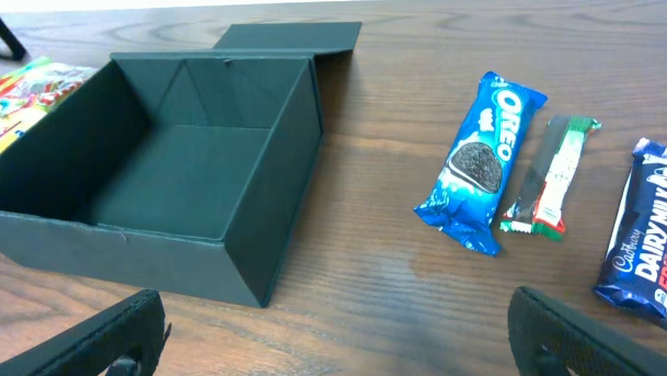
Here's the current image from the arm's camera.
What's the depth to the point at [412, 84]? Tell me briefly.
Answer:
It's 0.383 m away.
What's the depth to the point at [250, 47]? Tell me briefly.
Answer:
It's 0.480 m away.
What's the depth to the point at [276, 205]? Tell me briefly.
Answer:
It's 0.237 m away.
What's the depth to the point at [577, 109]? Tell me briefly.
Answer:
It's 0.329 m away.
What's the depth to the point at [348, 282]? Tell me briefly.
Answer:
It's 0.239 m away.
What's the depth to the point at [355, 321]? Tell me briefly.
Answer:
It's 0.221 m away.
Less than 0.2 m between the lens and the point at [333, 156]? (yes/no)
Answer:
no
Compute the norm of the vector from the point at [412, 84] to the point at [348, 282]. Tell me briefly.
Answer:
They're about 0.238 m apart.
